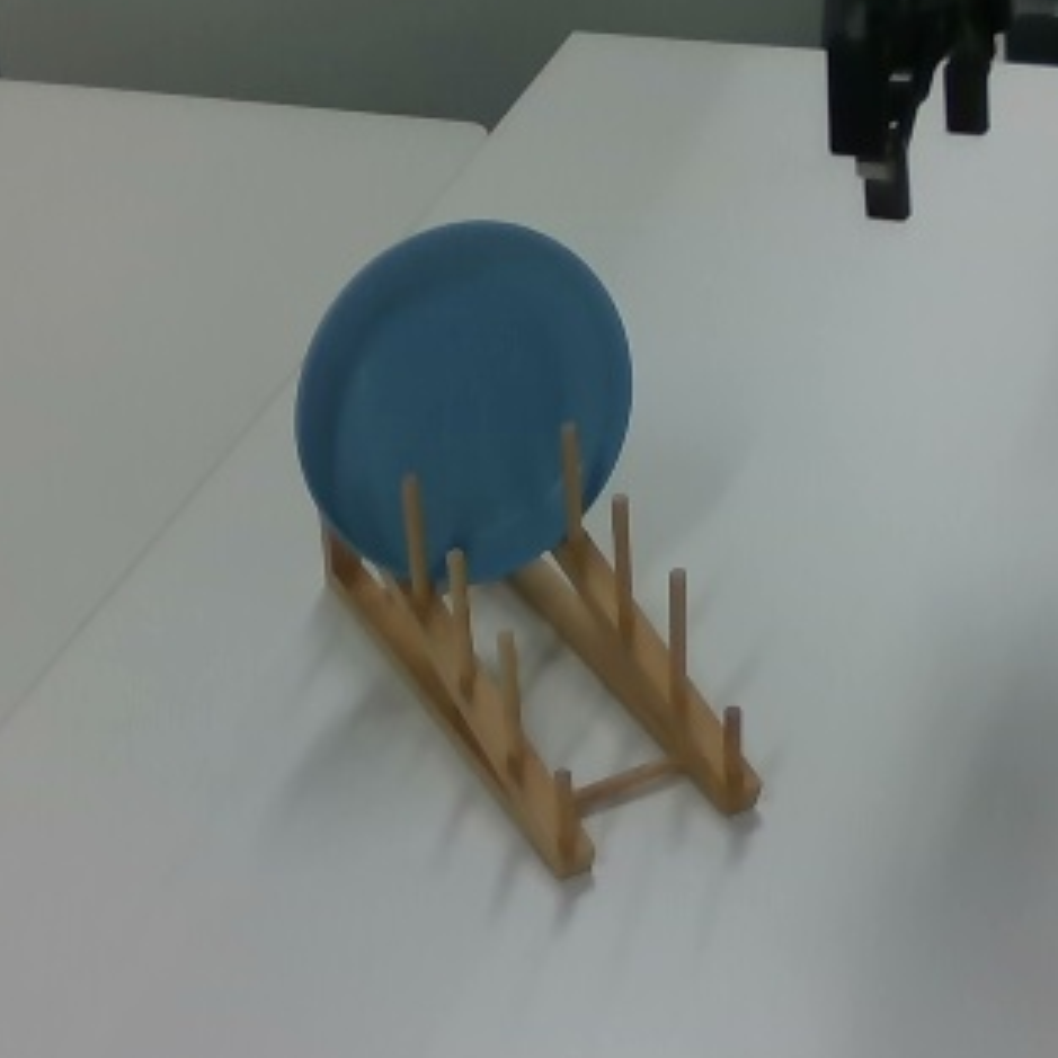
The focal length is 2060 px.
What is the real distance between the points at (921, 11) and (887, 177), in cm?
7.8
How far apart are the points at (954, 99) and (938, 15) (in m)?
0.10
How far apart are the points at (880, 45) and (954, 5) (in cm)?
7.3
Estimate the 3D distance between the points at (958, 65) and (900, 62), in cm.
8.7
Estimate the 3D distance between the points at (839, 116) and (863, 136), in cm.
1.5
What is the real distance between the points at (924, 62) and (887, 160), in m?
0.05
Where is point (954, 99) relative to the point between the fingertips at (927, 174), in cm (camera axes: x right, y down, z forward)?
1.8, -4.2, 1.6
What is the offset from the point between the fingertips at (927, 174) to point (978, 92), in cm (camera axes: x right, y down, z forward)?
2.7, -4.3, 0.6
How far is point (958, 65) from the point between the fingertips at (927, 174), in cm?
5.9
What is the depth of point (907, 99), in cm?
97.7
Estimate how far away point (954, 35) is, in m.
1.01
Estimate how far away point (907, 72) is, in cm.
98.5
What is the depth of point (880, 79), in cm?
95.0
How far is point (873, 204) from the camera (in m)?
1.01
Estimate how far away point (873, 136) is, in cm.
96.3
